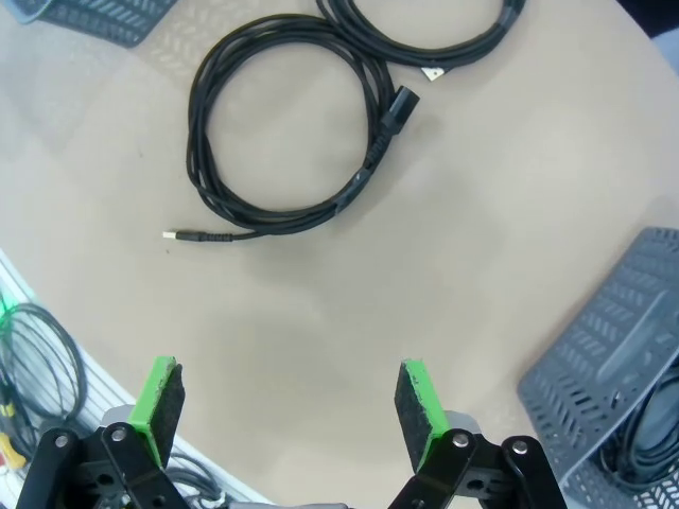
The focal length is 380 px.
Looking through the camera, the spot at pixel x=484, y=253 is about 282 millimeters away.
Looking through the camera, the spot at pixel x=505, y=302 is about 288 millimeters away.
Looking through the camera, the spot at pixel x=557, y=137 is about 257 millimeters away.
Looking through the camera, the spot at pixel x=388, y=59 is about 249 millimeters away.
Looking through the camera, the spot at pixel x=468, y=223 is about 278 millimeters away.
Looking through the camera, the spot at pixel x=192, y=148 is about 274 millimeters away.
